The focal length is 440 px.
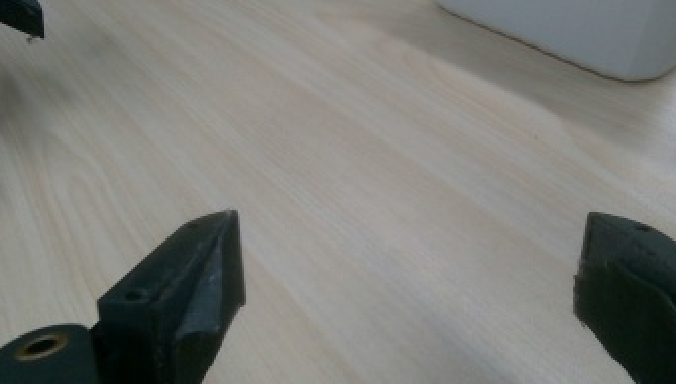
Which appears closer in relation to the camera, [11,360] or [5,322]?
[11,360]

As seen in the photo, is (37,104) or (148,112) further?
(37,104)

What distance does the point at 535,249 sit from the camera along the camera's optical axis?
0.527 ft

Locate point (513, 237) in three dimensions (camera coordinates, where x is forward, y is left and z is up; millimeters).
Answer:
(166, -68, -18)

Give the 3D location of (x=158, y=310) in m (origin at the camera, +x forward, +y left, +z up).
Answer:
(0.065, 0.026, -0.017)

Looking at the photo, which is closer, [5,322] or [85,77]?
[5,322]

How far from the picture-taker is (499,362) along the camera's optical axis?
14.0 centimetres

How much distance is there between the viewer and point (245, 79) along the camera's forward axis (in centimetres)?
26.4

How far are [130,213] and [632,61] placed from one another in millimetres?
243

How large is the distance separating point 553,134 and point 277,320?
0.144 m

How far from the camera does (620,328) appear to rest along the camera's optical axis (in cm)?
7.9

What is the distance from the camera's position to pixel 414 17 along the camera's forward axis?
0.268 metres

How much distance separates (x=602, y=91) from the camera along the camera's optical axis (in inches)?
7.91

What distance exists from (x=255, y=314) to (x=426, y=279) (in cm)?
6.7

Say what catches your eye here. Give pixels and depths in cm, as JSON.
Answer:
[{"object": "bin", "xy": [588, 13], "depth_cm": 19.0}]

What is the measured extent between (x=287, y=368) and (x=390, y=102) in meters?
0.137

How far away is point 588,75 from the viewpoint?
0.685ft

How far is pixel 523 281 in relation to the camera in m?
0.154
